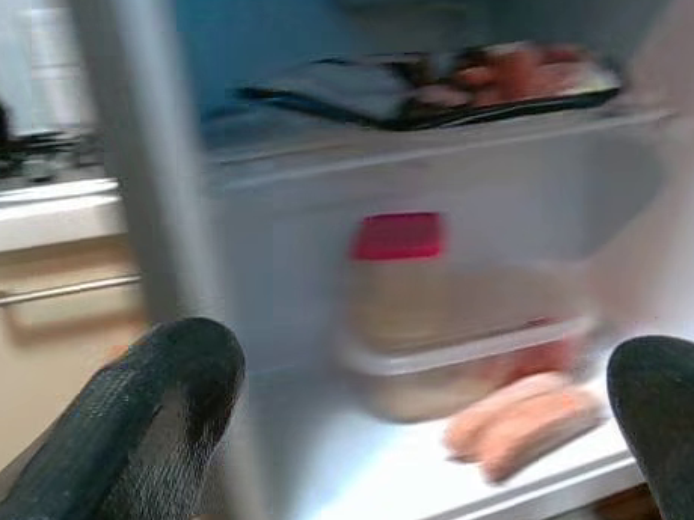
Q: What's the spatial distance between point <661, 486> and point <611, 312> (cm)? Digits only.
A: 48.2
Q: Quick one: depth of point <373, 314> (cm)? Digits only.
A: 42.6
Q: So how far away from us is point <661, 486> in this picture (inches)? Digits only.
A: 3.3
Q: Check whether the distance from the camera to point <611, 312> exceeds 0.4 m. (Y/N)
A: Y
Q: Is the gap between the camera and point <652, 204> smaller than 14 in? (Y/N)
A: N
